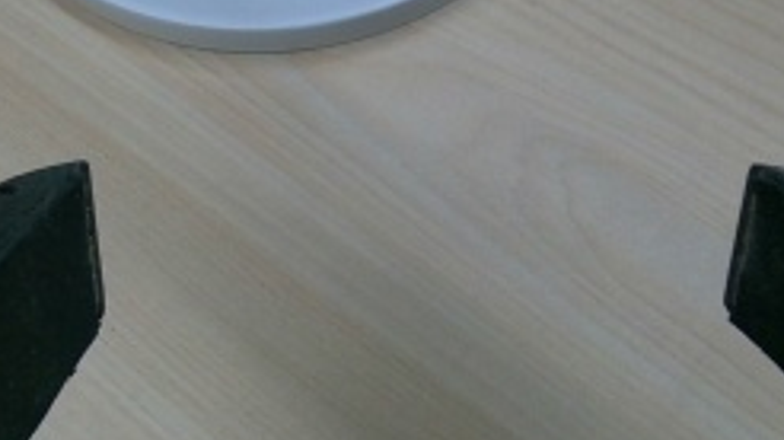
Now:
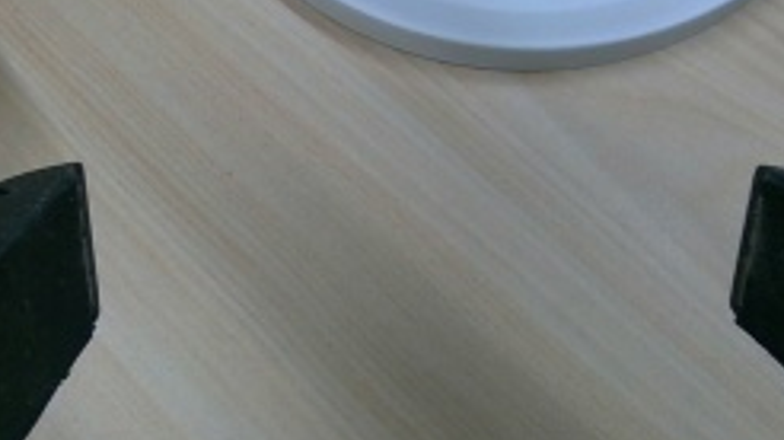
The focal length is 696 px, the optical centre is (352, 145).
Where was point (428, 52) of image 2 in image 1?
[199, 42]
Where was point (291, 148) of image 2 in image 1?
[73, 145]
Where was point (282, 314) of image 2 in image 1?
hidden
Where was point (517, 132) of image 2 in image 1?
[288, 108]
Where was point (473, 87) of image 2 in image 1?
[245, 71]
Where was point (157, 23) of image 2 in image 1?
out of view
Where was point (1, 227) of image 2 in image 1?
on the gripper
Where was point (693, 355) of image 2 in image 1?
[454, 294]
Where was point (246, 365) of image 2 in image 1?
hidden
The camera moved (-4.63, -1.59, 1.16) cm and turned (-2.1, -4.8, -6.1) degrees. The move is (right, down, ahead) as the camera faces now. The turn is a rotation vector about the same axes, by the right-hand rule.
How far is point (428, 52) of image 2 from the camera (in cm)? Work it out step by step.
In image 1: (199, 42)
Lens distortion: small
With the camera's turn undone = (199, 42) rotated by (2.1, 4.8, 6.1) degrees = (271, 5)
Parallax in x = 271 - 428 = -157 px
Pixels from centre = 271 - 352 = -81 px
Depth = (focal length · move right - pixels from centre · move ahead) / parallax = (696 · (-4.63) - (-81) · 1.16) / (-157) = (-3222.48 - (-93.96)) / (-157) = -3128.52 / (-157) = 19.9 cm
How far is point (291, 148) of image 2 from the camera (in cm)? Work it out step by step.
In image 1: (73, 145)
Lens distortion: small
With the camera's turn undone = (73, 145) rotated by (2.1, 4.8, 6.1) degrees = (141, 94)
Parallax in x = 141 - 291 = -150 px
Pixels from centre = 141 - 352 = -211 px
Depth = (focal length · move right - pixels from centre · move ahead) / parallax = (696 · (-4.63) - (-211) · 1.16) / (-150) = (-3222.48 - (-244.76)) / (-150) = -2977.72 / (-150) = 19.9 cm
